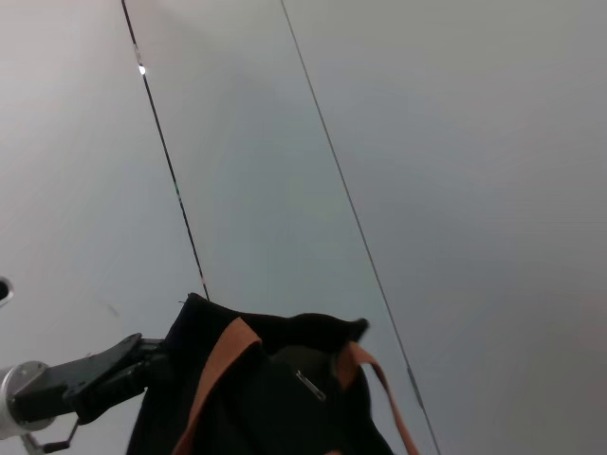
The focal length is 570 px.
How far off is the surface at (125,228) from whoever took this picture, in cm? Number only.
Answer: 87.5
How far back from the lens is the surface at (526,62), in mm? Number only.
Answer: 482
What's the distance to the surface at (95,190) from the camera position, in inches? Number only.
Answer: 34.9
